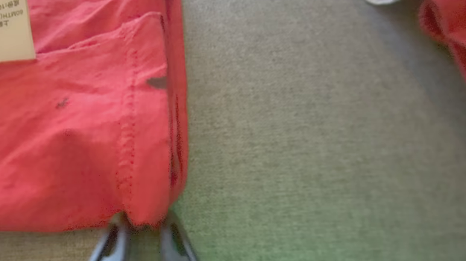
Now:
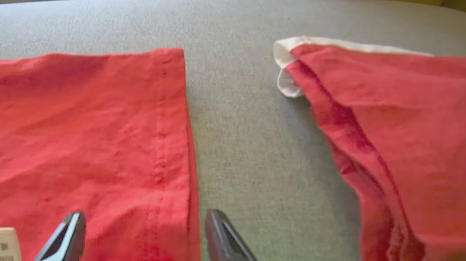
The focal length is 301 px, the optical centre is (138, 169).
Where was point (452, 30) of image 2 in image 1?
out of view
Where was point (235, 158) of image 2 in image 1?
[319, 95]
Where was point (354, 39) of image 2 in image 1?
out of view
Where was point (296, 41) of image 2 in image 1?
out of view
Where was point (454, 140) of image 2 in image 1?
out of view
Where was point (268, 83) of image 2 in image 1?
out of view
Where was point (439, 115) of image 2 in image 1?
out of view
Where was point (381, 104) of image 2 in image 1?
out of view
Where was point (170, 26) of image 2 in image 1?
out of view
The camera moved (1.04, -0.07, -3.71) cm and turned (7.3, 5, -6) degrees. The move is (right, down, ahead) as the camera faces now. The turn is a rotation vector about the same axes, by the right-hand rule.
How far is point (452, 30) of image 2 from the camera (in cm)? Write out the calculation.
Match in image 1: out of view, so can't triangulate
Estimated depth ≈ 26.6 cm
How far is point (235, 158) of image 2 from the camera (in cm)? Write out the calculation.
Match in image 1: (319, 95)
Lens distortion: small
Without the rotation = (319, 95) rotated by (-7.3, -5, 6) degrees = (286, 154)
Shift in x = 286 − 235 = 51 px
Pixels from centre = 286 − 138 = 148 px
Depth = (focal length × move right − pixels from centre × move ahead) / shift = (301 × 1.04 − 148 × (-3.71)) / 51 = (313.04 − (-549.08)) / 51 = 862.12 / 51 = 16.9 cm
